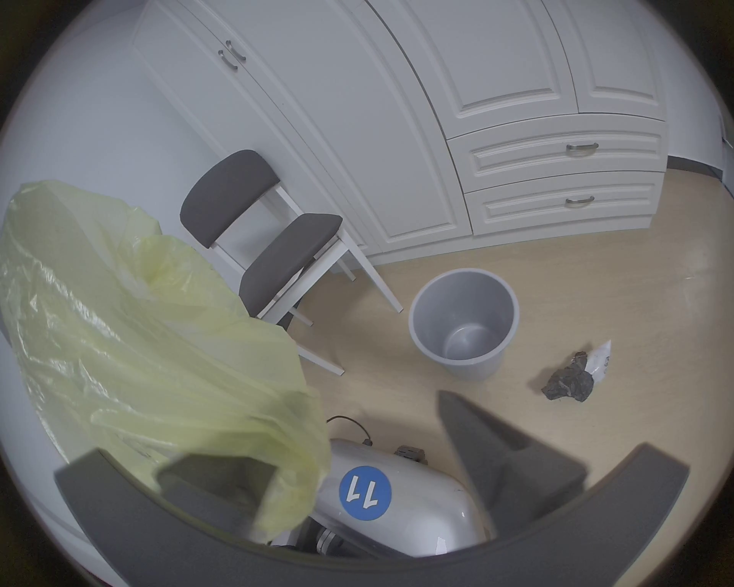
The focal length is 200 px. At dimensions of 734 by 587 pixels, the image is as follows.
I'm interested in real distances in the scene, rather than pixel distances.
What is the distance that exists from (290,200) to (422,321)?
67.0cm

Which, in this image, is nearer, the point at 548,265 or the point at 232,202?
the point at 548,265

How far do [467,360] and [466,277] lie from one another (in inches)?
8.03

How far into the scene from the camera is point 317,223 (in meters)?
0.55

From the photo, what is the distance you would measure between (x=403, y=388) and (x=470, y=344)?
245 mm

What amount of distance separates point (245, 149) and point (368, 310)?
2.668 feet

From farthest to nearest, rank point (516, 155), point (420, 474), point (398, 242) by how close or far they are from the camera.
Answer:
point (398, 242), point (516, 155), point (420, 474)

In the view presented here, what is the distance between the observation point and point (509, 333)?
0.981ft

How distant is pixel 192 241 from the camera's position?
0.71m

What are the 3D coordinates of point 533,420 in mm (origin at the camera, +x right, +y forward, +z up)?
(402, 340, -305)

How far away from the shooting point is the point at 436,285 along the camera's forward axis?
463 millimetres

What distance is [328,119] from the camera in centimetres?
46.8

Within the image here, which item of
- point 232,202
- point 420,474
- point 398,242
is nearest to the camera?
point 420,474

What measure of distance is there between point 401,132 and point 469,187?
0.27 metres

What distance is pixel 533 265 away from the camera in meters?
0.56

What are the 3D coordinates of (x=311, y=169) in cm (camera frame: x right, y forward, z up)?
(-20.0, 63.0, 45.0)

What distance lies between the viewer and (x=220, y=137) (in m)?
0.54

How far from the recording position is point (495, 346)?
1.619 ft

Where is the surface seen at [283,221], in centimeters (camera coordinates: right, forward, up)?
(-40.6, 89.1, 35.4)

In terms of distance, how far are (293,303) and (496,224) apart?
718 mm

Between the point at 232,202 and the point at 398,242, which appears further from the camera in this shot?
the point at 398,242

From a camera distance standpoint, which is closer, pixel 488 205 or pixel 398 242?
pixel 488 205

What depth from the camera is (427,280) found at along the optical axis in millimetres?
787
